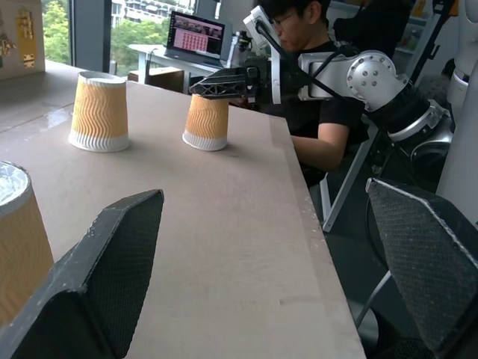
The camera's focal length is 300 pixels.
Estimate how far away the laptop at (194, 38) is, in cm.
150.6
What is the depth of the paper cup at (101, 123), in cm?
38.2
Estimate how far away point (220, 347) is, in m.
0.182
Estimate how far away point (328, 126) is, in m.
0.880
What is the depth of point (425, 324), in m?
0.072
